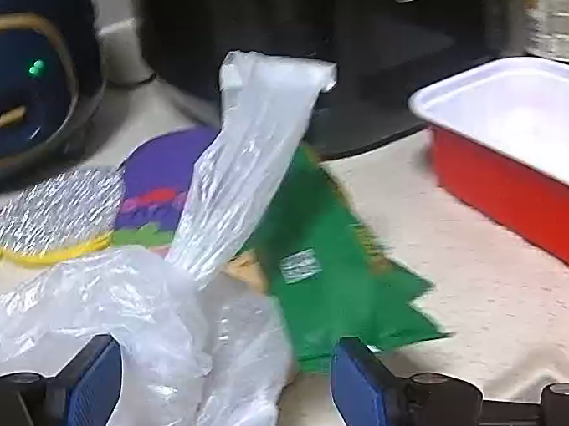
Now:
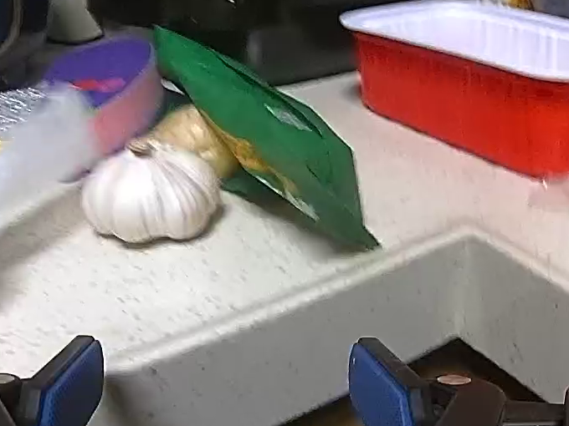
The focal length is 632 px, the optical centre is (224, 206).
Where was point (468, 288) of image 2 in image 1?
hidden
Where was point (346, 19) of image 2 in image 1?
[415, 102]
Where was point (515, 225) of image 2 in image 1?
out of view
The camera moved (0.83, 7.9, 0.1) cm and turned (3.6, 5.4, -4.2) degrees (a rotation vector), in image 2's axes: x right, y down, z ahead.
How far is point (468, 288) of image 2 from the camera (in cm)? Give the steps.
Match in image 1: hidden, so can't triangulate
Estimated depth: about 23.5 cm
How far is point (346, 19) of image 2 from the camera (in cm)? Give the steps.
Match in image 1: (415, 102)
Lens distortion: too large to triangulate
Estimated depth: about 35.5 cm
